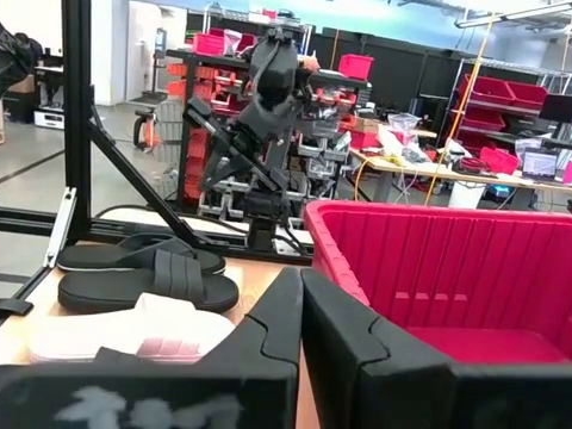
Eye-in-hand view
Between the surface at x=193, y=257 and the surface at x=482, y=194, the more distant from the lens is the surface at x=482, y=194.
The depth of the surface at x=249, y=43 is 8.3 feet.
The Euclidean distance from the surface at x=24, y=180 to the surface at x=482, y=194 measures 12.6 feet.
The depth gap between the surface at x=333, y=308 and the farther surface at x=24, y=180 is 9.6 feet.
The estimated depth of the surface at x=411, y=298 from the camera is 2.0 feet.
